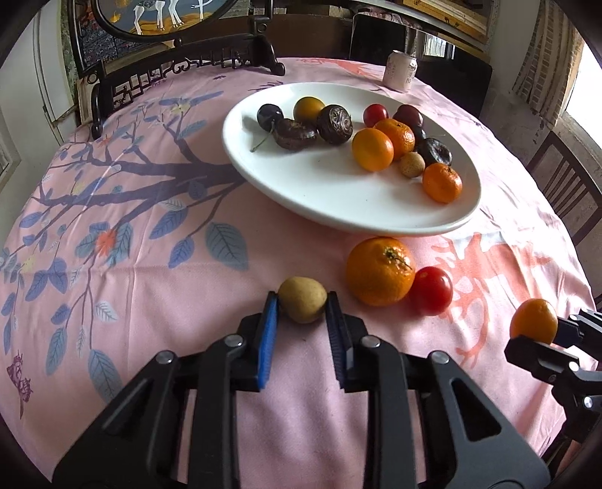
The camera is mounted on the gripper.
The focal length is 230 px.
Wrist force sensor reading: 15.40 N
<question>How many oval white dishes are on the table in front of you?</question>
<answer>There is one oval white dish on the table.</answer>
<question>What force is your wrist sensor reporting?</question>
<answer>The wrist sensor is reporting 15.40 N.</answer>
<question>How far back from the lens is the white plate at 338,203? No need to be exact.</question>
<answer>approximately 170 millimetres</answer>
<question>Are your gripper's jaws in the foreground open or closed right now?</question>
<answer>They are open, with a gap between the two jaws.</answer>
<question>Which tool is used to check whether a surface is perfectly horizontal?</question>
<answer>A spirit level</answer>
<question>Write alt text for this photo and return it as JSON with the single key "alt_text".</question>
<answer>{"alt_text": "A robot gripper reaches over a pink tablecloth printed with branches and leaves, with assorted fruit on and around an oval dish."}</answer>
